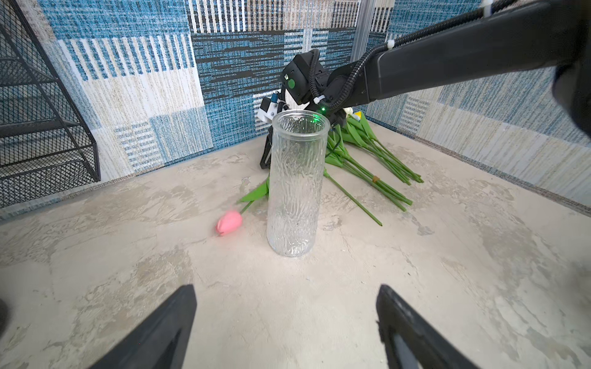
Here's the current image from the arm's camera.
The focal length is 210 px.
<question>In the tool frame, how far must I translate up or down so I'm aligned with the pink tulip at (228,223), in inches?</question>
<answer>5.4 down</answer>
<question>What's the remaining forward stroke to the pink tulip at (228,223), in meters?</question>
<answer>0.224</answer>
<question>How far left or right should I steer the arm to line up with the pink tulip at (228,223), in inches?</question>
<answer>3.6 to the left</answer>
